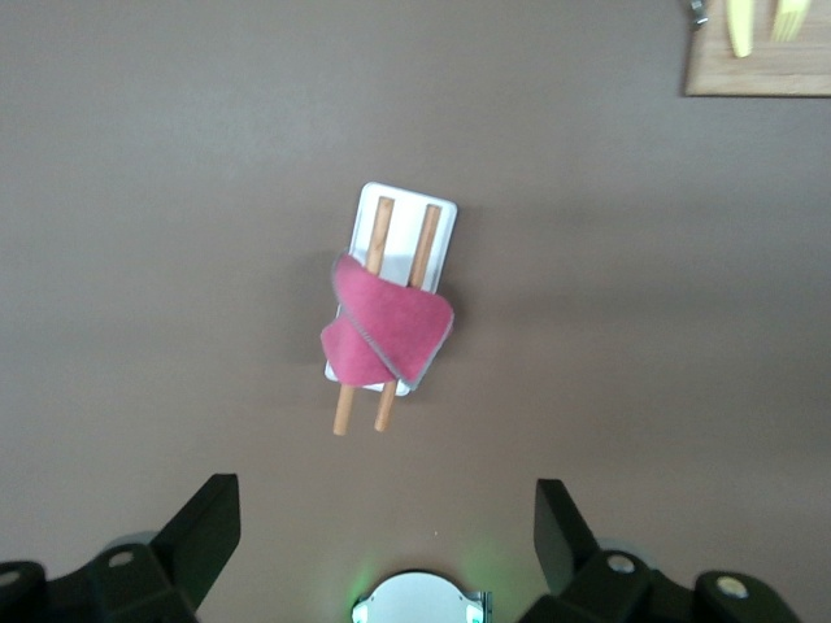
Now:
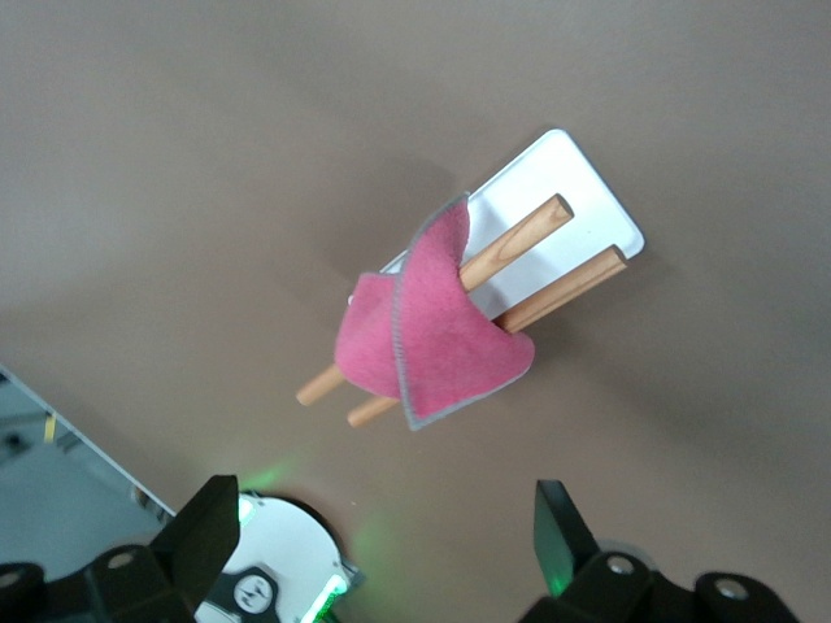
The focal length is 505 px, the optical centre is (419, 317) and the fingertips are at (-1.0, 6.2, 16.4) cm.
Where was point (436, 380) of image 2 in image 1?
[402, 345]
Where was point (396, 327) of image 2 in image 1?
[356, 323]
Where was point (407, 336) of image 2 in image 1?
[365, 323]
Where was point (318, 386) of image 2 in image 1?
[341, 410]
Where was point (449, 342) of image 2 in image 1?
[389, 310]
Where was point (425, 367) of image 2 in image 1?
[389, 339]
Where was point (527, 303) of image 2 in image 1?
[414, 263]
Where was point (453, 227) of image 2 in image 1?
[349, 260]
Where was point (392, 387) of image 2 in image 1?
[382, 369]
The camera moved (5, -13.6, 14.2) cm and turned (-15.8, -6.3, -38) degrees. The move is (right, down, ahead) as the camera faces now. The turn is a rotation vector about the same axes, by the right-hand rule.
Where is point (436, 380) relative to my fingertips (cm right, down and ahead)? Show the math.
In image 1: (402, 345)
Lens distortion: small
Corrected for the turn = (402, 345) rotated by (15.8, 6.3, 38) degrees = (486, 215)
Parallax in y = 215 − 380 = -165 px
Pixels from centre = 215 − 317 = -102 px
Depth = (focal length × move down − pixels from centre × move ahead) / parallax = (505 × (-13.6) − (-102) × 14.2) / (-165) = (-6868 − (-1448.4)) / (-165) = -5419.6 / (-165) = 32.8 cm
Right of the camera = (x − centre x) × depth / focal length = (436 − 419) × 32.8 / 505 = 1.1 cm
Down from the camera = (y − centre y) × depth / focal length = (380 − 317) × 32.8 / 505 = 4.1 cm
Offset = (right, down, depth) − fingertips = (1.1, 4.1, 32.8) − (-1.0, 6.2, 16.4) = (2.1, -2.1, 16.4) cm
Between the fingers? no
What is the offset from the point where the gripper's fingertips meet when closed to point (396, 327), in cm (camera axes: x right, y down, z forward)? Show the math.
In image 1: (356, 323)
Lens distortion: small
Corrected for the turn = (356, 323) rotated by (15.8, 6.3, 38) degrees = (463, 167)
Parallax in y = 167 − 327 = -160 px
Pixels from centre = 167 − 317 = -150 px
Depth = (focal length × move down − pixels from centre × move ahead) / parallax = (505 × (-13.6) − (-150) × 14.2) / (-160) = (-6868 − (-2130)) / (-160) = -4738 / (-160) = 29.6 cm
Right of the camera = (x − centre x) × depth / focal length = (396 − 419) × 29.6 / 505 = -1.3 cm
Down from the camera = (y − centre y) × depth / focal length = (327 − 317) × 29.6 / 505 = 0.6 cm
Offset = (right, down, depth) − fingertips = (-1.3, 0.6, 29.6) − (-1.0, 6.2, 16.4) = (-0.3, -5.6, 13.2) cm
Between the fingers? no
